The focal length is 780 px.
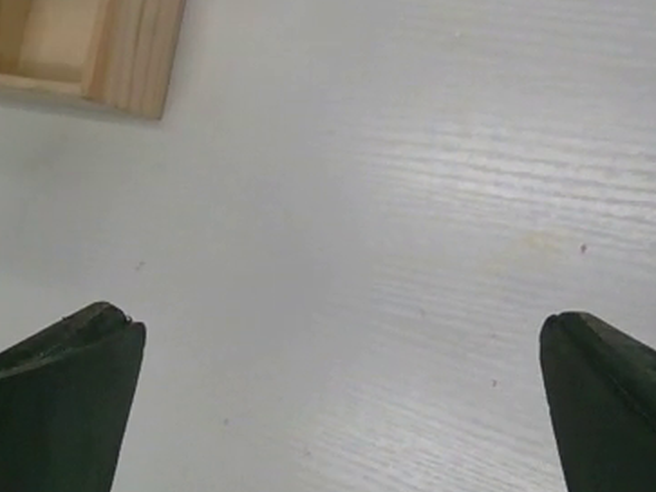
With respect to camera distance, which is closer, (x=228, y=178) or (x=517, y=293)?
(x=517, y=293)

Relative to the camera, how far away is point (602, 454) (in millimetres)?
115

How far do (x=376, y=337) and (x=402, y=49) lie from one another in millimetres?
122

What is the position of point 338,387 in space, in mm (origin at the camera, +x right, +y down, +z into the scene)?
(5, 60, 334)

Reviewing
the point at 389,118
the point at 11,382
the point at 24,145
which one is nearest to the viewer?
the point at 11,382

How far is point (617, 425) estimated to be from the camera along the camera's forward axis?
0.358 ft

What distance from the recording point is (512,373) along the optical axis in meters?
0.298

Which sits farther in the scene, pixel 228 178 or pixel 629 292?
pixel 228 178

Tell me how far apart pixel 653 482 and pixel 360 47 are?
0.271m

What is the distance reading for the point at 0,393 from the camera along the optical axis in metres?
0.097

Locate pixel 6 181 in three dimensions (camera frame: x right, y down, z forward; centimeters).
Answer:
(-18.3, -3.7, 44.7)

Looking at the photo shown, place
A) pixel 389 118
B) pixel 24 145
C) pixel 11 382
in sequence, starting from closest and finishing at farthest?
pixel 11 382, pixel 389 118, pixel 24 145

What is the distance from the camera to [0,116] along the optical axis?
45.4cm

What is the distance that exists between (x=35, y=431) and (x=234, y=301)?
260 millimetres

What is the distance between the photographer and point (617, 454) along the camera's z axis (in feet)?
0.359

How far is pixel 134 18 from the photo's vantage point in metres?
0.369

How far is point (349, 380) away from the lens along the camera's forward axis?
1.089 feet

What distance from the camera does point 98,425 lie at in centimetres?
13.0

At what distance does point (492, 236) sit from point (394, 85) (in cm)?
7.8

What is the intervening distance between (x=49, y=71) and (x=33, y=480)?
1.214 feet

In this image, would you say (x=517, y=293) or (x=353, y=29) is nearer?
(x=517, y=293)

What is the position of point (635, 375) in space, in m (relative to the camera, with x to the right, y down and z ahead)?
(0.042, 0.017, 0.105)

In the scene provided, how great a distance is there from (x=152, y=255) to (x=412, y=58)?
161mm
